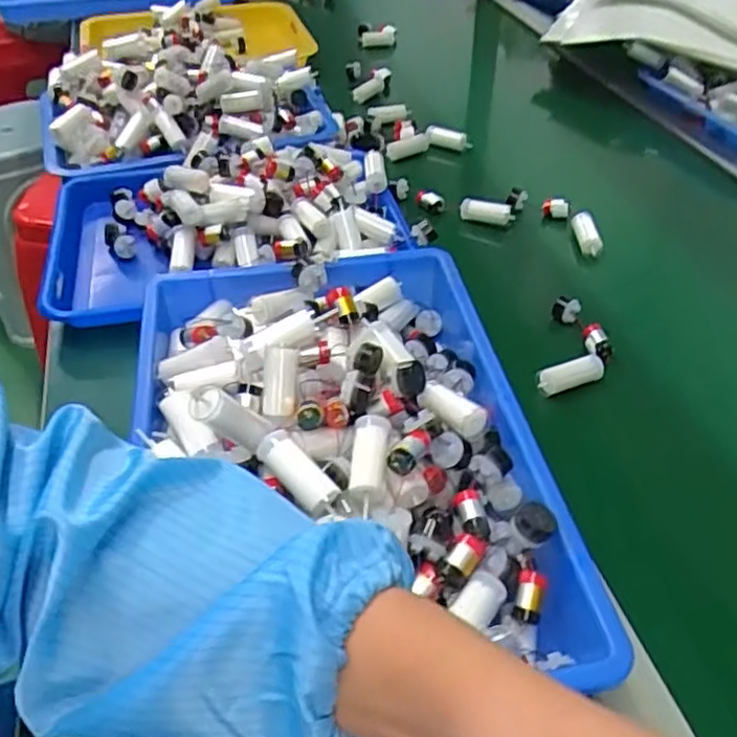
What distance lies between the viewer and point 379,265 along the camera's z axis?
581 millimetres

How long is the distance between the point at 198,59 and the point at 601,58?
58.0 centimetres

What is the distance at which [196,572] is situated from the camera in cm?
28.7

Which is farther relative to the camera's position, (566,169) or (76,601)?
(566,169)

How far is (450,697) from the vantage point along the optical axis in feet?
0.841

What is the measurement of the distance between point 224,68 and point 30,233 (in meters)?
0.673

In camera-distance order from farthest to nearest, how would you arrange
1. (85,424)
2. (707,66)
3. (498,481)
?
(707,66)
(498,481)
(85,424)

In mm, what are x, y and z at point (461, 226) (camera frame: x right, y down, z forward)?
(102, -156, 784)

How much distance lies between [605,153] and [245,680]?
102.2 centimetres

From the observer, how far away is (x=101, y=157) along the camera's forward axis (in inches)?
31.33

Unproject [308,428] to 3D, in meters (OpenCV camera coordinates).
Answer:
(-0.035, 0.035, 0.419)

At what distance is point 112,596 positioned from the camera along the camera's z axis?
0.288 meters

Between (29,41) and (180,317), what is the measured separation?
2120 millimetres

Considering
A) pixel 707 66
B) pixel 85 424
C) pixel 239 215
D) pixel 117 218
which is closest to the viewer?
pixel 85 424

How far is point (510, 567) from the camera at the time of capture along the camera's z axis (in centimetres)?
38.8

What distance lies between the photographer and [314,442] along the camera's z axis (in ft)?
1.369

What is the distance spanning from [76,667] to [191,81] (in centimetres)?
74.9

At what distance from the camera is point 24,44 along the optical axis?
2212 mm

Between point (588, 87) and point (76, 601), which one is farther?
point (588, 87)

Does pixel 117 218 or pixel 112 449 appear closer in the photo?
pixel 112 449

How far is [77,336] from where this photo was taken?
2.030 feet

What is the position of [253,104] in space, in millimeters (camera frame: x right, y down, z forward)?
(-136, -313, 845)
